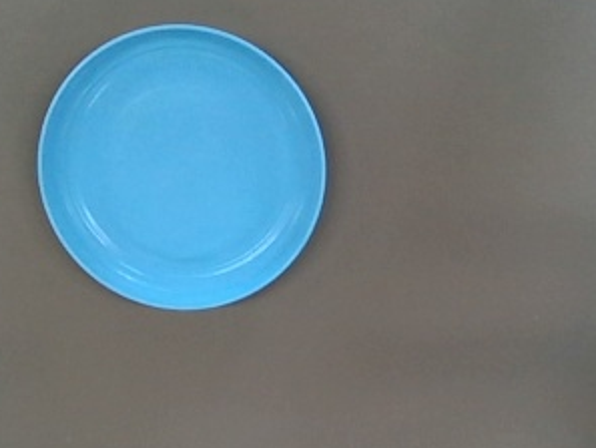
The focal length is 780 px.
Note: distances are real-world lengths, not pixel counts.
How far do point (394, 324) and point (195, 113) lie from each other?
0.219 metres

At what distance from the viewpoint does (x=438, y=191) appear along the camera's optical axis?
0.578 metres

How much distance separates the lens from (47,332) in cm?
58.7

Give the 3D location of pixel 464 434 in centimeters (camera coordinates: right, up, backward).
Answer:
(13.4, -17.1, -62.5)

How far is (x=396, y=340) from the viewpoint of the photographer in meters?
0.603

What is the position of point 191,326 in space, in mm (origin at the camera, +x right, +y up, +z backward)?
(-82, -79, -592)

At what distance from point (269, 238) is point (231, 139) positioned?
0.077 m

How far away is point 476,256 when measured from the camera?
59.1 centimetres

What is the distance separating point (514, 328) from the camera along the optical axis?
605 mm

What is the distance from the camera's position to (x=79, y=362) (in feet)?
1.949

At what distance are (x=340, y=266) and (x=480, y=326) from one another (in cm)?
12.1

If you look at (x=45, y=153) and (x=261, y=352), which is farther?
(x=261, y=352)

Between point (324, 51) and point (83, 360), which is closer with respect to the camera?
point (324, 51)

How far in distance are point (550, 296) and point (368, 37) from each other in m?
0.240

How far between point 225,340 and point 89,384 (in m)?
0.114

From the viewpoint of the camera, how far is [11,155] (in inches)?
21.86

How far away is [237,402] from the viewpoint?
608 millimetres

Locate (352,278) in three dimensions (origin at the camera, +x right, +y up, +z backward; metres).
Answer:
(0.041, -0.042, -0.590)

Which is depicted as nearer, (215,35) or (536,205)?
(215,35)

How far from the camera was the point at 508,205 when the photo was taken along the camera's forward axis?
583 mm

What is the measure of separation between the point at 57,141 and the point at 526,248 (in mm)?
353
